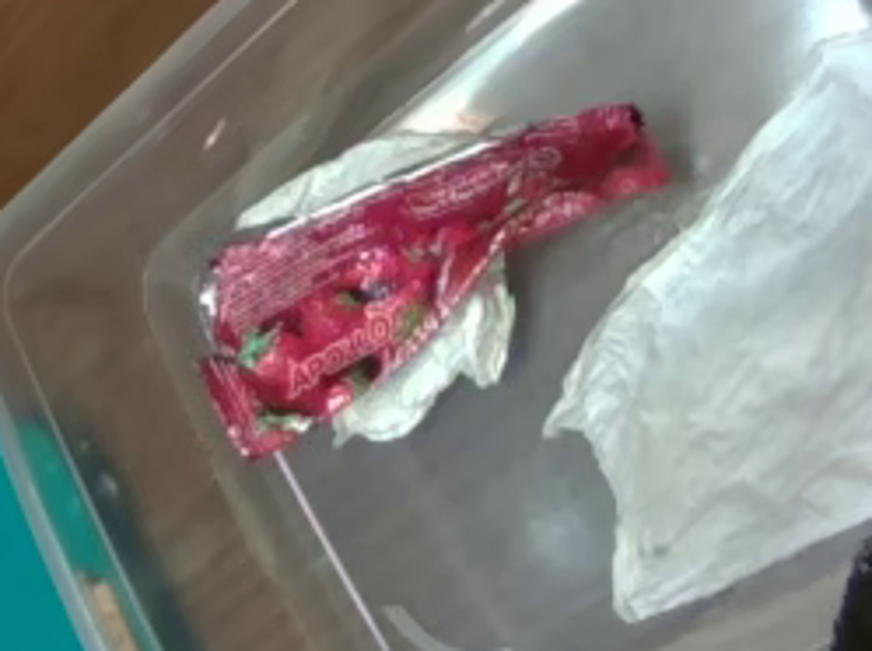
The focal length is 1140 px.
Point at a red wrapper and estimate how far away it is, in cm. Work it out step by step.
Position in the image: (334, 292)
Edge pixels: (208, 376), (629, 106)
Apparent size = √((629 − 208)² + (376 − 106)²) = 500 px
Real size ≈ 13.5 cm
Depth = focal length × real size / apparent size = 1140 × 13.5 / 500 = 30.8 cm
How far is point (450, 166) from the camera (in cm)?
30.8
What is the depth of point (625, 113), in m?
0.295
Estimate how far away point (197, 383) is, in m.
0.396
